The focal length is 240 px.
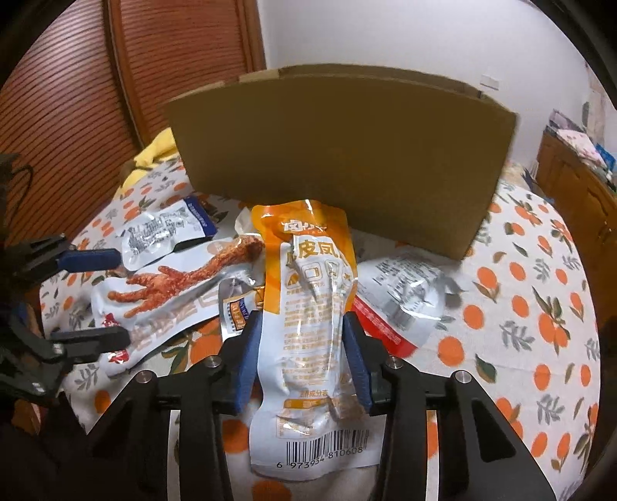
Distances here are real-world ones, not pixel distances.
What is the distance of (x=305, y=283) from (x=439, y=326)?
0.09m

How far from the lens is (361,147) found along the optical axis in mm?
136

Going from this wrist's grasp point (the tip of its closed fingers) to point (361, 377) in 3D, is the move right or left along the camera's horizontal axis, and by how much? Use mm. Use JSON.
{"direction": "right", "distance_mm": 19}

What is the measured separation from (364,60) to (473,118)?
77.94 inches

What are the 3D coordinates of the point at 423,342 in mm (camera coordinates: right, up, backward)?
(71, -51, -121)

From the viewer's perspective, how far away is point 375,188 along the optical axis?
0.508 feet

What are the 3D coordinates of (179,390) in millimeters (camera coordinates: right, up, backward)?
(-40, -44, -61)

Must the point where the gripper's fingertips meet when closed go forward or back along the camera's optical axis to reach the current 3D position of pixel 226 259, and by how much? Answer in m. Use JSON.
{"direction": "forward", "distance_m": 0.032}

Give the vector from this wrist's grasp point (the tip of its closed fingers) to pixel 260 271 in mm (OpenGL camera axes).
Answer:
(-31, 25, -34)

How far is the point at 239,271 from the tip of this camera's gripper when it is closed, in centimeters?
6.5

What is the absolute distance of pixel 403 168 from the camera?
0.436ft

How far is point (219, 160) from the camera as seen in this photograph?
0.21 metres

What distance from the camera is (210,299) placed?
152 mm

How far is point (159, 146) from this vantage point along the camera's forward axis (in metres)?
0.54

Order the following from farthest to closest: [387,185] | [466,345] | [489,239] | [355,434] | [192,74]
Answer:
[192,74] > [489,239] > [387,185] > [466,345] > [355,434]

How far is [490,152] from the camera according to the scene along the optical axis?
93mm

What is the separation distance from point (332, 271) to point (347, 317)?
0.03 metres

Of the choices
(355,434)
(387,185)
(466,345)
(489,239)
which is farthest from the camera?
(489,239)

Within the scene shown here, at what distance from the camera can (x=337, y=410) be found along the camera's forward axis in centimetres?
8.6

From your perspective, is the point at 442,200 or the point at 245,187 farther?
the point at 245,187

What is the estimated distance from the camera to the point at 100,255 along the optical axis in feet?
0.43

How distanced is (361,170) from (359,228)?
5.4cm

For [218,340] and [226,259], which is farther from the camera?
[226,259]

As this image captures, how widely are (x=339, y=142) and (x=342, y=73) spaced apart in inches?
9.52

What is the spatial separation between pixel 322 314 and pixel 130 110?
886mm

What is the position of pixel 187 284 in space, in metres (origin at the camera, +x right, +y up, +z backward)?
(-0.079, -0.020, -0.148)
